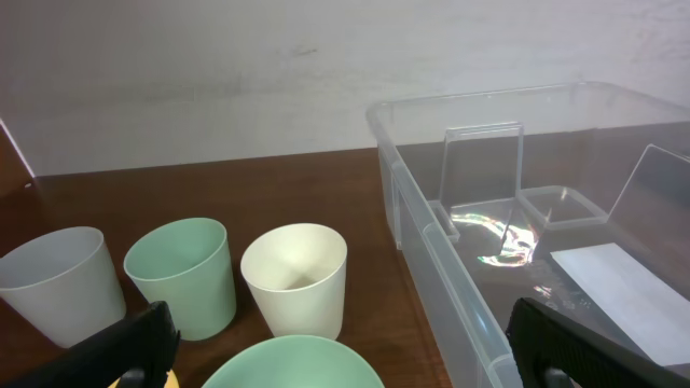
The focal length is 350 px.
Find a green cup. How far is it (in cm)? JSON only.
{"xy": [192, 283], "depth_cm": 25.6}
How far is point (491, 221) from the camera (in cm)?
41.1
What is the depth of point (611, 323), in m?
0.278
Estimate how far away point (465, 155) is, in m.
0.419
